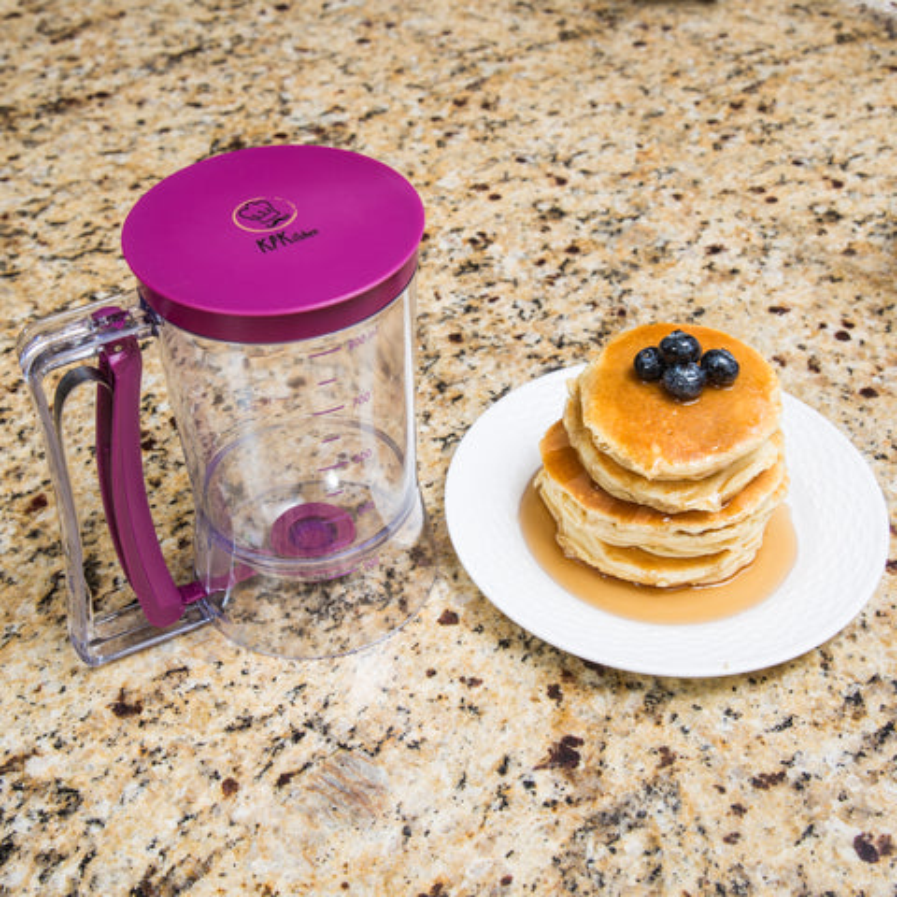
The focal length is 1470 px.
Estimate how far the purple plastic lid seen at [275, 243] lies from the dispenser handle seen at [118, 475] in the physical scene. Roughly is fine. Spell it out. One hundred nineteen millimetres
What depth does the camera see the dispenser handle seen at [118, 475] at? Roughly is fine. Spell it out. Six hundred two millimetres
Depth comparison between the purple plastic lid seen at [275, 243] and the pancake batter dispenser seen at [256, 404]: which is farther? The pancake batter dispenser
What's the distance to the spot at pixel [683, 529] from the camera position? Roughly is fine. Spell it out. Six hundred fifty-two millimetres
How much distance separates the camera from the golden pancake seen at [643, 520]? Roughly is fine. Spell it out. Six hundred fifty-seven millimetres
